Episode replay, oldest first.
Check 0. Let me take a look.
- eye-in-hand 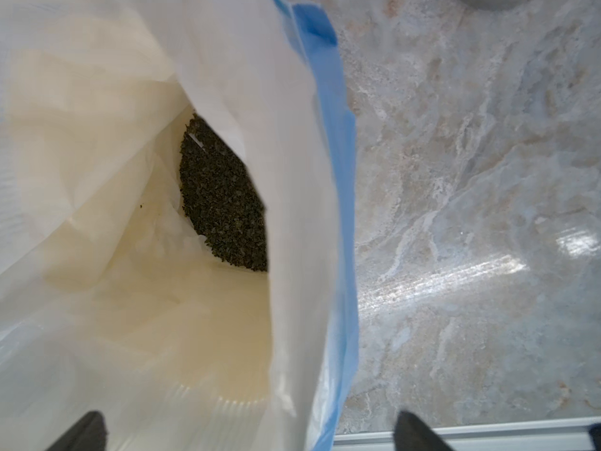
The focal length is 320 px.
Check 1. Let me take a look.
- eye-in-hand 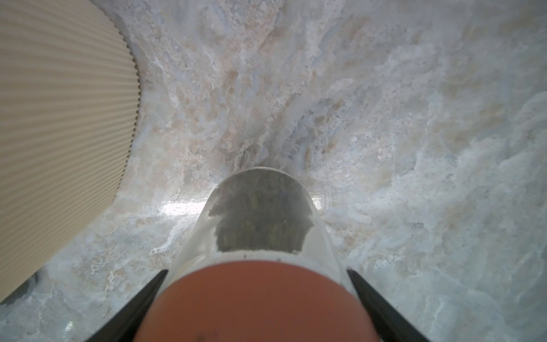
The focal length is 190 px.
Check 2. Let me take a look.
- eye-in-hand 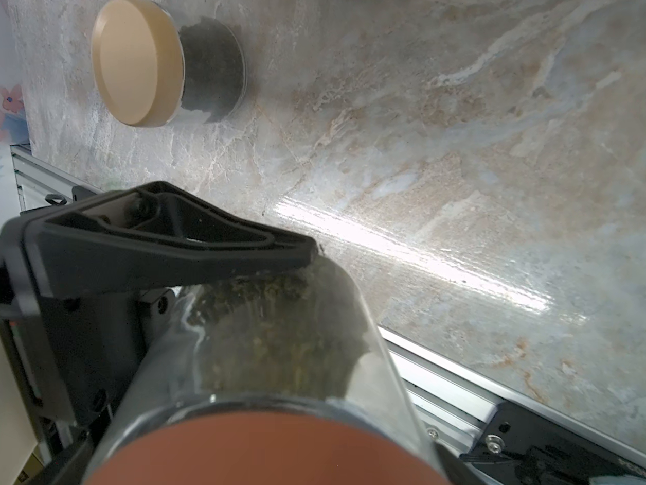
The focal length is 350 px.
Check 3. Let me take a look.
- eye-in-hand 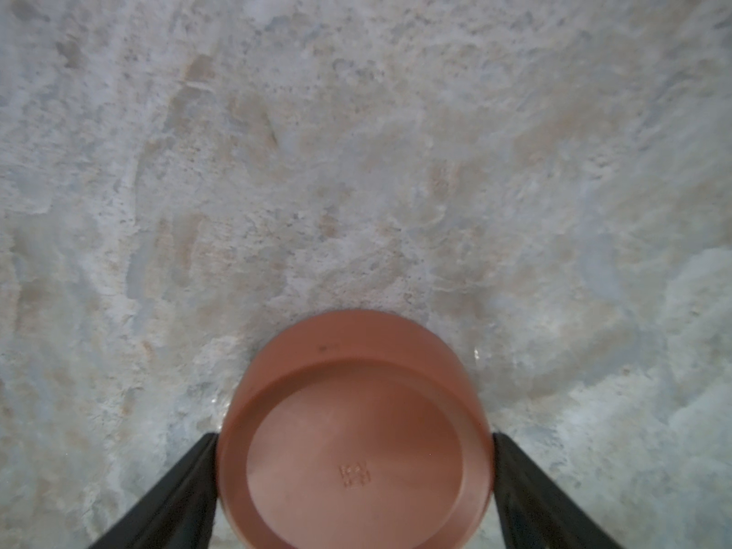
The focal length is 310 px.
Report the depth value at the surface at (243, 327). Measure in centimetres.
approx. 10.0 cm
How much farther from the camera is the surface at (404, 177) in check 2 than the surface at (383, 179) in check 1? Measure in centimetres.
12.2 cm
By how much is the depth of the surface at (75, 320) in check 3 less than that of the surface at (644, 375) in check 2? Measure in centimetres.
17.3 cm
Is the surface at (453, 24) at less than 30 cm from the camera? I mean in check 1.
yes
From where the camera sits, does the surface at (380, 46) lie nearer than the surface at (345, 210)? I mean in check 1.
yes
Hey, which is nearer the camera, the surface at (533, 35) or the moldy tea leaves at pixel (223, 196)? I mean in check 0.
the surface at (533, 35)
